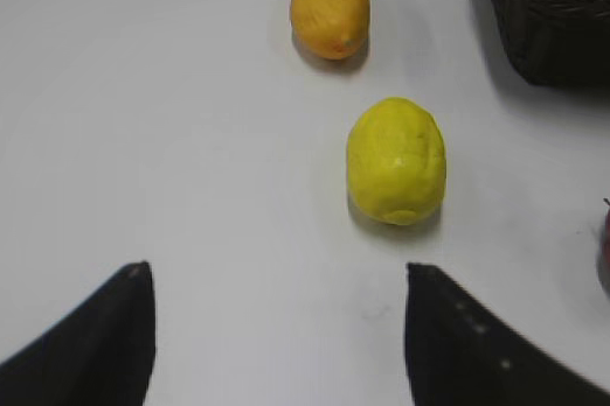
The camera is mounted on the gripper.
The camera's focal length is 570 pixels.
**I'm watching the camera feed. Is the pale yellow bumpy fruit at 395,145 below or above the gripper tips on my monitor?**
above

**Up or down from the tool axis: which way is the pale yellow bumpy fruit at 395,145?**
down

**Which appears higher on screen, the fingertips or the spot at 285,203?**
the spot at 285,203

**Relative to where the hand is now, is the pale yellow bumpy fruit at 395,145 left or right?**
right

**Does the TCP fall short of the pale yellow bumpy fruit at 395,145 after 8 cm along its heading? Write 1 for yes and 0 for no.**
1

